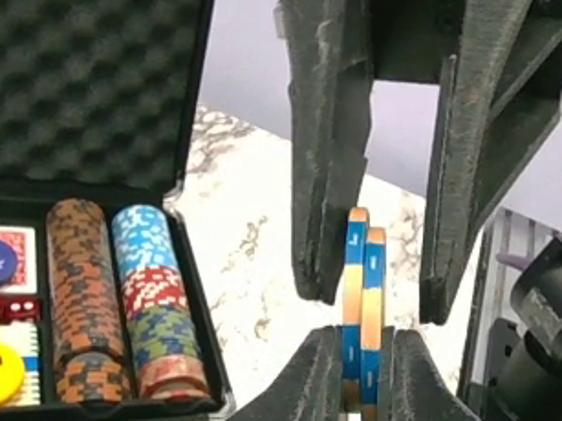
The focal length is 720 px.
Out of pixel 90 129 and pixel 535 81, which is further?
pixel 90 129

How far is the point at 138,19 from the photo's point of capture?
52.4 cm

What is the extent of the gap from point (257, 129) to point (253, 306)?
0.291 m

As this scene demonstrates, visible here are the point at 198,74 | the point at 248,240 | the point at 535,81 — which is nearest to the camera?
the point at 535,81

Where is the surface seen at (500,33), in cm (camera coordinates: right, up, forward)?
(4.0, 3.3, 13.0)

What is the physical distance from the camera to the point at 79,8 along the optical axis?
510mm

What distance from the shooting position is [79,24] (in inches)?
20.26

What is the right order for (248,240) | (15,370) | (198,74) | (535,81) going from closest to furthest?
(535,81), (15,370), (198,74), (248,240)

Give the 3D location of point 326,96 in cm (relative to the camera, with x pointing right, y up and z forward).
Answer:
(0.9, 2.2, 14.0)

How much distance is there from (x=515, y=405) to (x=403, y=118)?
1.176 feet

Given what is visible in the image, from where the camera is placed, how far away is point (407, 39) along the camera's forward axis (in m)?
0.185

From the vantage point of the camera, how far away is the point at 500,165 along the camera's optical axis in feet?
0.540

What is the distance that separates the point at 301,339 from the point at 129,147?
0.192 meters

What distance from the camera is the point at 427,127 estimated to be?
761 mm

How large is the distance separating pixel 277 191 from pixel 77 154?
0.214m

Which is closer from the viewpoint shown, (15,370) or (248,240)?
(15,370)

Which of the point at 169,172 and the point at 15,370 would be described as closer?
the point at 15,370

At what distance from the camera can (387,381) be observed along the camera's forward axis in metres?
0.110

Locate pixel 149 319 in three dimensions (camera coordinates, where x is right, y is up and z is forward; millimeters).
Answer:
(-81, -68, 463)

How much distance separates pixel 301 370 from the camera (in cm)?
11.4

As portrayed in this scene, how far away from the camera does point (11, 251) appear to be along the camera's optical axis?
492mm

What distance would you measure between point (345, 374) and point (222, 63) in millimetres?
706

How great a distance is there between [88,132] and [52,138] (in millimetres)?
25
